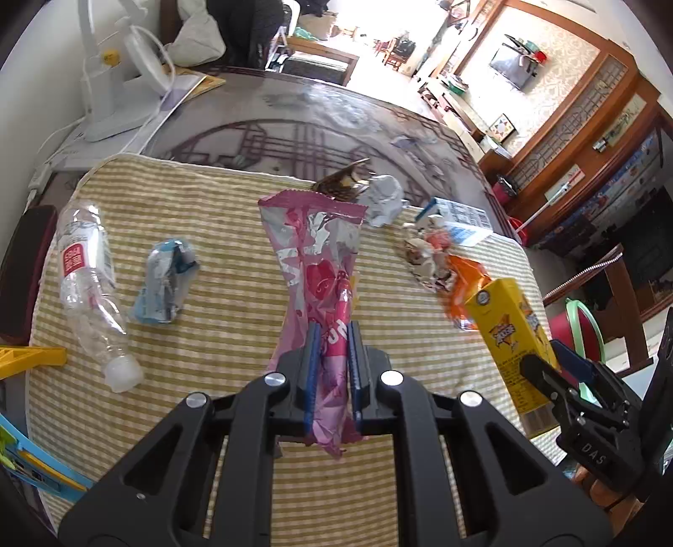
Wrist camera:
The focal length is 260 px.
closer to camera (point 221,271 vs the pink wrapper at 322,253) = the pink wrapper at 322,253
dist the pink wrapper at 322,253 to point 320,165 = 0.238 m
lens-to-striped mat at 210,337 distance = 0.192 m
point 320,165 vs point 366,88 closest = point 320,165
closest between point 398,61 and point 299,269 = point 299,269
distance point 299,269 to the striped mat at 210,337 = 0.116 m
